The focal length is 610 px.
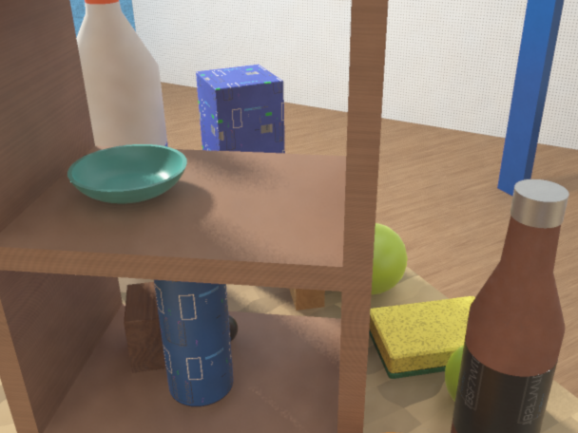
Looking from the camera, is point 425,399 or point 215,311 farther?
point 425,399

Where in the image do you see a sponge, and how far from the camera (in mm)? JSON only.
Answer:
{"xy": [418, 335], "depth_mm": 555}

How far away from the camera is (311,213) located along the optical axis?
423 mm

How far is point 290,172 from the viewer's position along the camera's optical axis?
0.483 m

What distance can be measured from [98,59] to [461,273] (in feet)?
5.568

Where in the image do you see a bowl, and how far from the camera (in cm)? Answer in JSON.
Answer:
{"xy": [127, 173], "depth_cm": 47.5}

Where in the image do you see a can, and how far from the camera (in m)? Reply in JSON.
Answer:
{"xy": [195, 340], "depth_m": 0.459}

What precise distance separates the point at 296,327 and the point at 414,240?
1.709 m

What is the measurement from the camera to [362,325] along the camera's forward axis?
0.382 metres

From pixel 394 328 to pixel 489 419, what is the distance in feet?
0.539

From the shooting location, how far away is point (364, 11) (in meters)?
0.292

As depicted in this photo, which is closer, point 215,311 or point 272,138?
point 215,311

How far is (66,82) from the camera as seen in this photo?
48.0 centimetres

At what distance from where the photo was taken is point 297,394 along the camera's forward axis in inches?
19.94

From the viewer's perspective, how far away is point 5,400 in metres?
0.532

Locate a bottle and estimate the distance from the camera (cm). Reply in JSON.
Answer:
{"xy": [510, 348], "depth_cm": 37.6}

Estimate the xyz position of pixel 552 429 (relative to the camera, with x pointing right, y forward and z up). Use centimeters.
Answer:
(21.2, 49.1, -17.2)

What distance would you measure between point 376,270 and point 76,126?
1.022ft

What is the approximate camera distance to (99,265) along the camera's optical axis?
0.387 m

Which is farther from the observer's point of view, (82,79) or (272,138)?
(272,138)

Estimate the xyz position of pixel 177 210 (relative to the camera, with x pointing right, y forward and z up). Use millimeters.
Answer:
(-78, 430, 4)
